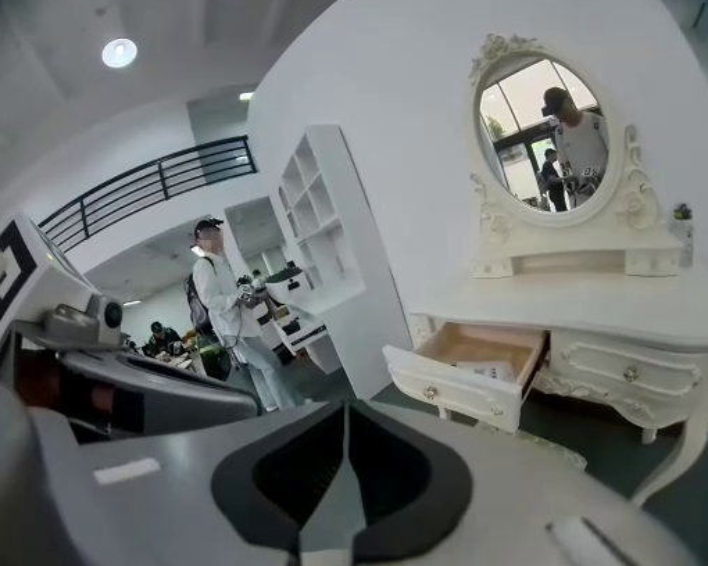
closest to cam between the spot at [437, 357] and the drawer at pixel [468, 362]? drawer at pixel [468, 362]
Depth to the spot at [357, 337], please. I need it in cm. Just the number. 131.1
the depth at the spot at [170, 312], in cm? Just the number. 347.0
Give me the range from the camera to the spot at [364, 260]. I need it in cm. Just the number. 134.9
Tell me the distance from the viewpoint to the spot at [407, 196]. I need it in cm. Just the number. 109.7
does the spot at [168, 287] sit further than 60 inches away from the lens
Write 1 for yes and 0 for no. 1
